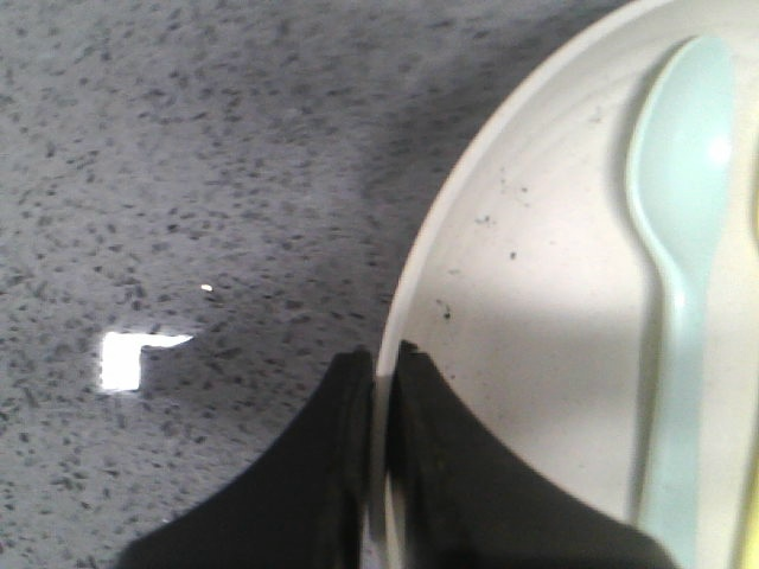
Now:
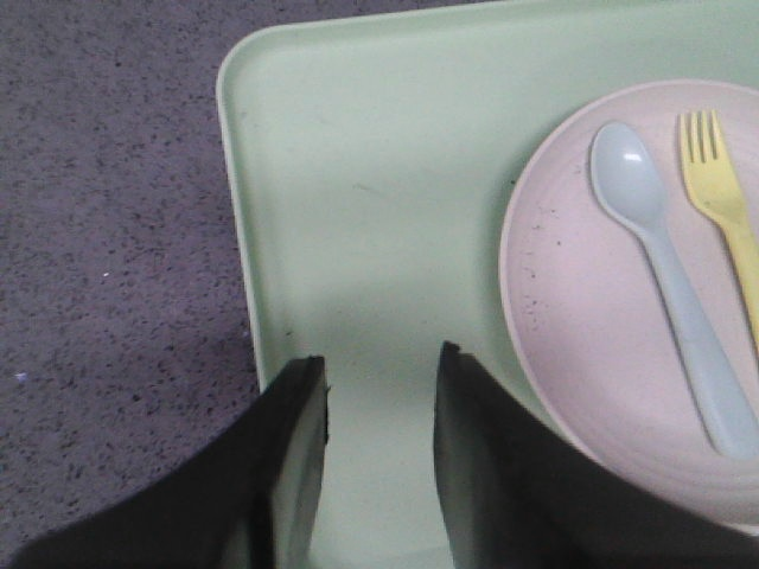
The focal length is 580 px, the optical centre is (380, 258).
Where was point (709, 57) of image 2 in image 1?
out of view
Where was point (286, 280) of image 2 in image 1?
out of view
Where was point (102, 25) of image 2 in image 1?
out of view
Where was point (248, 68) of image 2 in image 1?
out of view
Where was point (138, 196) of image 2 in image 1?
out of view
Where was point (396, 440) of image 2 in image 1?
out of view
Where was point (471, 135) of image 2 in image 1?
out of view
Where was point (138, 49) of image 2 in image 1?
out of view
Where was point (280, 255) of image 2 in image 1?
out of view
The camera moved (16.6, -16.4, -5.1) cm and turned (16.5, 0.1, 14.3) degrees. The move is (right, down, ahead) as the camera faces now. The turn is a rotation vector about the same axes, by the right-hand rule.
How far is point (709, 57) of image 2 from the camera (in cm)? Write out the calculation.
Same point in image 1: out of view, so can't triangulate
Depth by eye ~ 31.4 cm
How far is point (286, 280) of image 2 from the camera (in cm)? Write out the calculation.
Same point in image 1: out of view, so can't triangulate
Depth by eye ~ 26.7 cm
